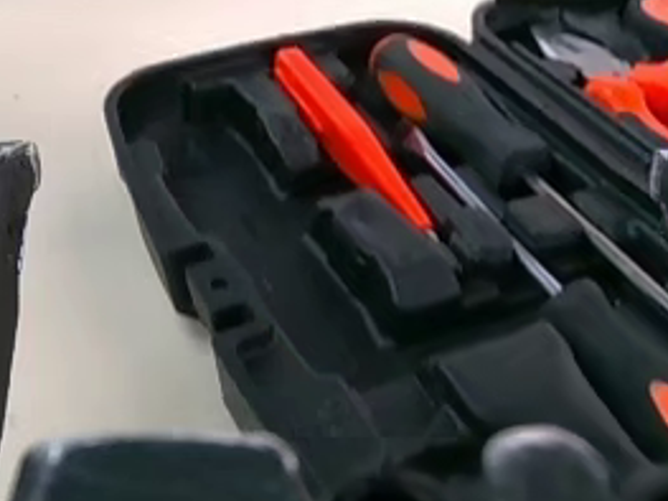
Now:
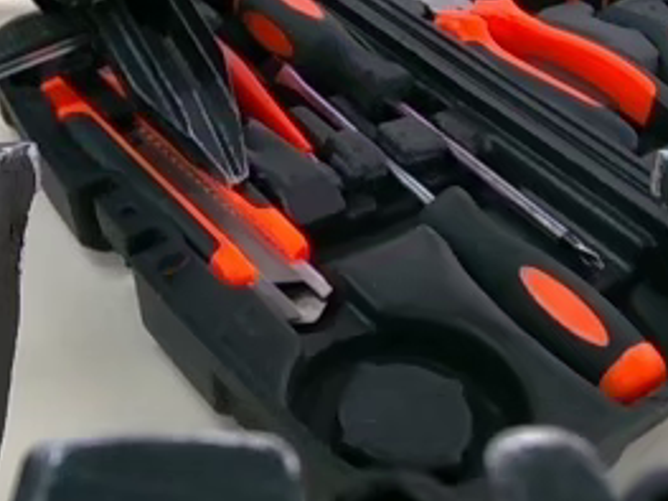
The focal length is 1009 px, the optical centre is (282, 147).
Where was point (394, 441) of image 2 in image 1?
out of view
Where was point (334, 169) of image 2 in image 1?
[451, 249]
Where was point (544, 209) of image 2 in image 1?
out of view
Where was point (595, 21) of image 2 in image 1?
out of view
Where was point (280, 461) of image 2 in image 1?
on the gripper
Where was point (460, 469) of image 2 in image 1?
out of view
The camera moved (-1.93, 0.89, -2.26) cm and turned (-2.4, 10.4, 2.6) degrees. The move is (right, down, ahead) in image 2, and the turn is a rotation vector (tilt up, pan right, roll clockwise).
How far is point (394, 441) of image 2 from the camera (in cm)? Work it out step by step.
In image 1: out of view, so can't triangulate
Depth ≈ 22.7 cm
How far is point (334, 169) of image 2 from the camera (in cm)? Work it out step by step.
In image 1: (451, 249)
Lens distortion: small
With the camera's turn undone = (451, 249) rotated by (2.4, -10.4, -2.6) degrees = (269, 202)
Disparity in x = 269 − 334 = -65 px
Pixels from centre = 269 − 282 = -13 px
Depth = (focal length × move right − pixels from centre × move ahead) ÷ disparity = (1009 × (-1.93) − (-13) × (-2.26)) ÷ (-65) = (-1947.37 − 29.38) ÷ (-65) = -1976.75 ÷ (-65) = 30.4 cm
